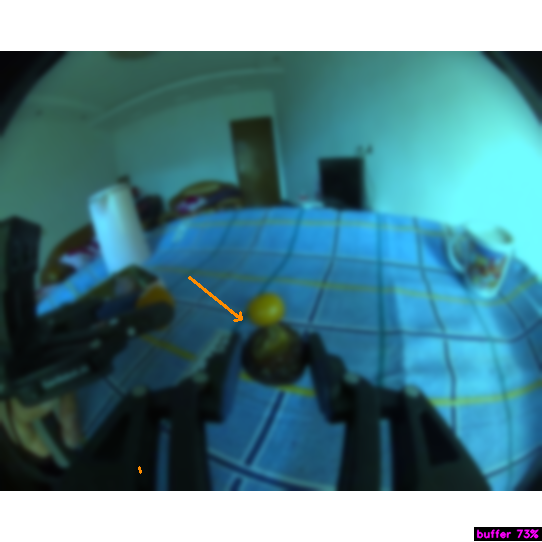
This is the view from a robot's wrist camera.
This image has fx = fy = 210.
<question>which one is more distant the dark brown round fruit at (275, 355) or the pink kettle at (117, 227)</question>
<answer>The pink kettle</answer>
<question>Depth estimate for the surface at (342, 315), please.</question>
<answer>22.5 centimetres</answer>
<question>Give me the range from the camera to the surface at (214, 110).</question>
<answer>298.7 centimetres</answer>
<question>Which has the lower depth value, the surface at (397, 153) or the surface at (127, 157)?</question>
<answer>The surface at (397, 153)</answer>
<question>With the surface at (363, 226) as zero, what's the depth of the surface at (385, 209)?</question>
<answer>100.1 centimetres</answer>
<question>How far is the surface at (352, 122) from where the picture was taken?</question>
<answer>130.8 centimetres</answer>
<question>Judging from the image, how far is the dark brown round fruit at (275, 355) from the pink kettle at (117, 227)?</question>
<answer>49.6 centimetres</answer>
